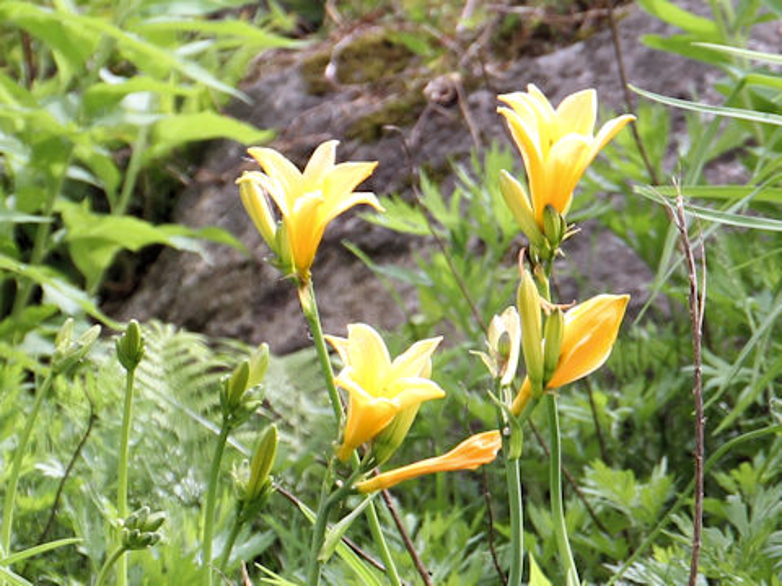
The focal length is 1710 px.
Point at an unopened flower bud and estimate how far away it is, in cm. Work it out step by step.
Position in the image: (531, 327)
Edge pixels: (525, 269), (536, 388)
Size in the image = √((536 − 525)² + (388 − 269)²) = 120 px
Actual size ≈ 7.1 cm
Distance from the camera = focal length × actual size ÷ size in the image = 1710 × 7.1 ÷ 120 = 101.2 cm
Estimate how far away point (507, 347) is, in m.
1.040
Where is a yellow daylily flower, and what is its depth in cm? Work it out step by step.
Position in the image: (443, 463)
Edge pixels: (355, 487), (500, 441)
Size in the image = √((500 − 355)² + (487 − 441)²) = 152 px
Actual size ≈ 8.9 cm
Distance from the camera = focal length × actual size ÷ size in the image = 1710 × 8.9 ÷ 152 = 100.1 cm
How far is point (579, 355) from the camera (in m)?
1.016
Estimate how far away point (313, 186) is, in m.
1.107
